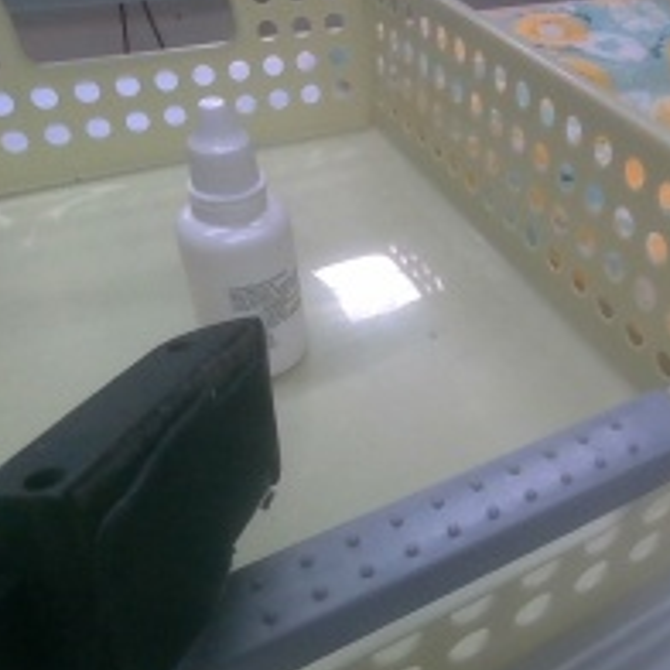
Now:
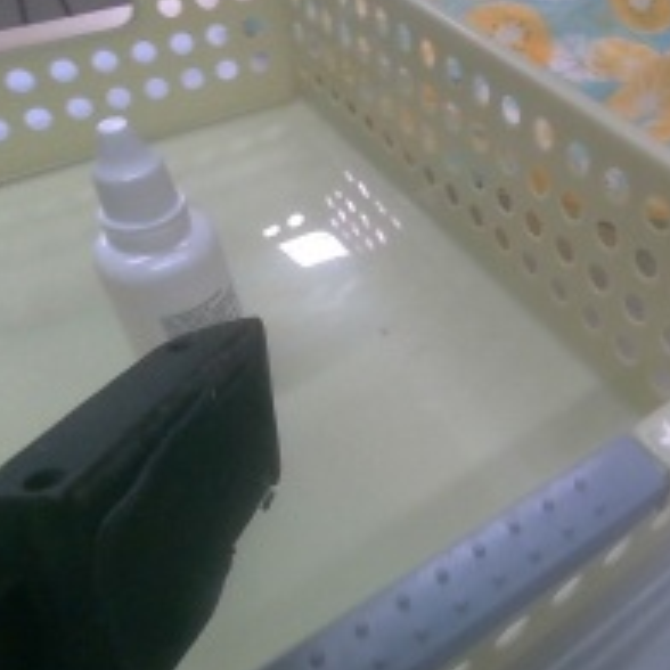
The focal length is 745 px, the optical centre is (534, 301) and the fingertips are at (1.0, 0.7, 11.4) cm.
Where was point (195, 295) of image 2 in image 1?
[263, 270]
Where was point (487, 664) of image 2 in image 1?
[505, 637]
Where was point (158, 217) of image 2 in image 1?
[241, 191]
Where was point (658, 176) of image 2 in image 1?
out of view
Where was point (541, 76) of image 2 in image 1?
[604, 98]
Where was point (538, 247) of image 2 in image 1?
[588, 265]
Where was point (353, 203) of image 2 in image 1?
[413, 220]
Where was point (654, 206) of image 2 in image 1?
out of view
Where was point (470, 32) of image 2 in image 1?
[541, 59]
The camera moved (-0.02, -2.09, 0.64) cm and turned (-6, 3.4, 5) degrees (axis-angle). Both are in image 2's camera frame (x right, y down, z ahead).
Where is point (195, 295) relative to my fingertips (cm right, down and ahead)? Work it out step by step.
Same point in image 1: (263, 270)
Lens distortion: small
Without the rotation = (263, 270) rotated by (6, -3.4, -5) degrees = (204, 216)
Disparity in y = 216 − 295 = -79 px
Pixels from centre = 216 − 301 = -85 px
Depth = (focal length × move down − pixels from centre × move ahead) / disparity = (745 × (-2.09) − (-85) × 0.64) / (-79) = (-1557.05 − (-54.4)) / (-79) = -1502.65 / (-79) = 19.0 cm
Right of the camera = (x − centre x) × depth / focal length = (195 − 534) × 19.0 / 745 = -8.6 cm
Down from the camera = (y − centre y) × depth / focal length = (295 − 301) × 19.0 / 745 = -0.2 cm
From the fingertips = (right, down, depth) − fingertips = (-8.6, -0.2, 19.0) − (1.0, 0.7, 11.4) = (-9.6, -0.9, 7.6) cm
Between the fingers? no
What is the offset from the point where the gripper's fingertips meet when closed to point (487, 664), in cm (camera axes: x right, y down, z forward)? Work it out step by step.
Same point in image 1: (505, 637)
Lens distortion: small
Without the rotation = (505, 637) rotated by (6, -3.4, -5) degrees = (488, 551)
Disparity in y = 551 − 664 = -113 px
Pixels from centre = 551 − 301 = 250 px
Depth = (focal length × move down − pixels from centre × move ahead) / disparity = (745 × (-2.09) − 250 × 0.64) / (-113) = (-1557.05 − 160) / (-113) = -1717.05 / (-113) = 15.2 cm
Right of the camera = (x − centre x) × depth / focal length = (487 − 534) × 15.2 / 745 = -1.0 cm
Down from the camera = (y − centre y) × depth / focal length = (664 − 301) × 15.2 / 745 = 7.4 cm
From the fingertips = (right, down, depth) − fingertips = (-1.0, 7.4, 15.2) − (1.0, 0.7, 11.4) = (-2.0, 6.7, 3.8) cm
Between the fingers? no
